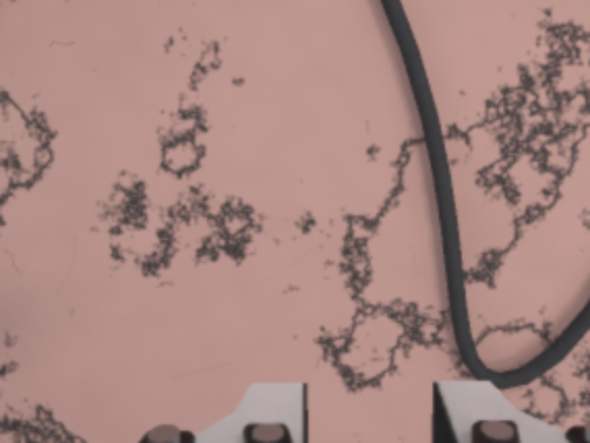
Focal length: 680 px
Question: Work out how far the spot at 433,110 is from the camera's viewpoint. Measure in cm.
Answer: Approx. 21.5 cm.

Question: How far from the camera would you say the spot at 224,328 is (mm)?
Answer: Approx. 244 mm.

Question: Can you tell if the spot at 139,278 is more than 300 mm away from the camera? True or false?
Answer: False.

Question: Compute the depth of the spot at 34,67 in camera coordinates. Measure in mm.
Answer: Approx. 220 mm.

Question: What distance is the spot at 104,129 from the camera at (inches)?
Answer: Approx. 8.9 in.

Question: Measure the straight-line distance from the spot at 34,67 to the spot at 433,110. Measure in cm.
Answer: Approx. 13.0 cm.

